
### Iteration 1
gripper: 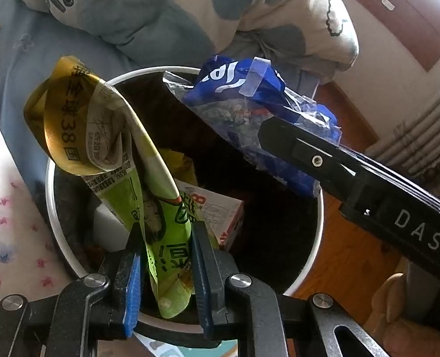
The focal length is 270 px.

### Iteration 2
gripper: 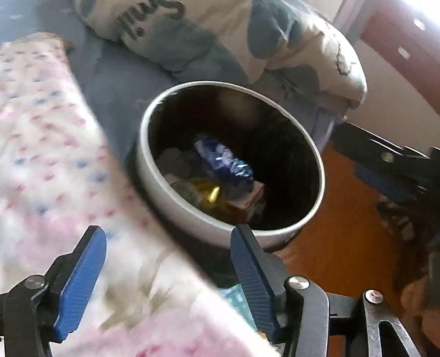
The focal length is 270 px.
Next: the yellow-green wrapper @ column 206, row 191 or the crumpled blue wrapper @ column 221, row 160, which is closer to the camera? the yellow-green wrapper
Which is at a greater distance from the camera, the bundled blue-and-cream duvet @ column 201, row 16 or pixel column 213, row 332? the bundled blue-and-cream duvet @ column 201, row 16
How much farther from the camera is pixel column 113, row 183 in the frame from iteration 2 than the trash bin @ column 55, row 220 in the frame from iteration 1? 0.089 meters
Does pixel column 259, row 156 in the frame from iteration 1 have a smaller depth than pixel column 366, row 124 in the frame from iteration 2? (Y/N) Y
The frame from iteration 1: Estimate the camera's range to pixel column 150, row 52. 0.307 meters
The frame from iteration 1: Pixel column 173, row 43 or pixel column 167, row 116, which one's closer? pixel column 167, row 116
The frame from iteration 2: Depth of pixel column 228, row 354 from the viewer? 0.165 meters
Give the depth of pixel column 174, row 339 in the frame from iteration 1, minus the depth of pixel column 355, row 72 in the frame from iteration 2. -0.371 meters
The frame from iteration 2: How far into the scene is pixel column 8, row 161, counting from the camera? 0.189 meters
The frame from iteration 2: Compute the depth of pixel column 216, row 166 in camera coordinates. 0.284 meters
